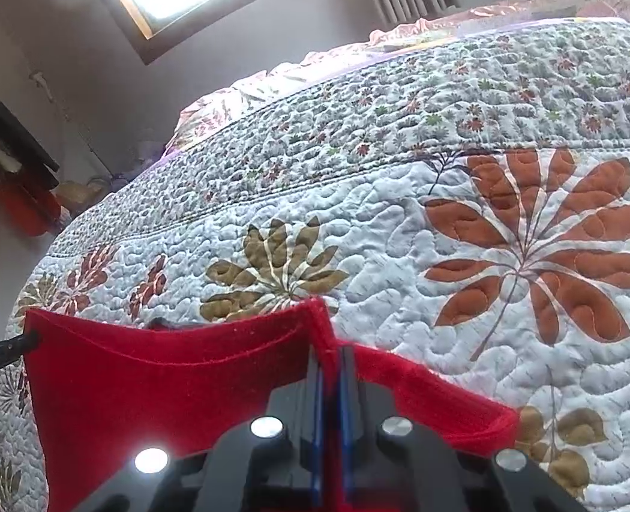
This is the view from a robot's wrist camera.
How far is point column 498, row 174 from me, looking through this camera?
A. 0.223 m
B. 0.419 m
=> A.
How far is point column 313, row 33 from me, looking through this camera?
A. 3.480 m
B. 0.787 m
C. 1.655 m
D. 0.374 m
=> C.
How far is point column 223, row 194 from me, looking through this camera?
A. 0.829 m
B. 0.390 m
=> B.
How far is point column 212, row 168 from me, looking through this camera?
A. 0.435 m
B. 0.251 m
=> A.
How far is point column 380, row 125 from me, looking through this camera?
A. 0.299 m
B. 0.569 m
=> A.
